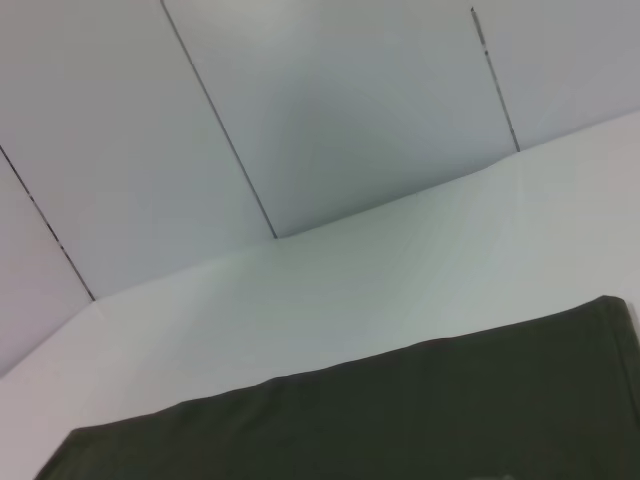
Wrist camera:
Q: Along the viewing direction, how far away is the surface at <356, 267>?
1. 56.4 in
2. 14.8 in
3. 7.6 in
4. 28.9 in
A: 4. 28.9 in
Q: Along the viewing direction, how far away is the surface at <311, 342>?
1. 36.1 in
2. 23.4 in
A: 2. 23.4 in
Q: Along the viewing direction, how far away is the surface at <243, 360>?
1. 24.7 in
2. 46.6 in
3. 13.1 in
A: 1. 24.7 in
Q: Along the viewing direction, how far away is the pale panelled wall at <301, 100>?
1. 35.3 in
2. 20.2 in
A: 1. 35.3 in
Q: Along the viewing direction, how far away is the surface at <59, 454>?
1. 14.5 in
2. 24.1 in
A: 2. 24.1 in
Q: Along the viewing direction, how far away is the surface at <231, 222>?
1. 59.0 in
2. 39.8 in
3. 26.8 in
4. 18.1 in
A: 2. 39.8 in
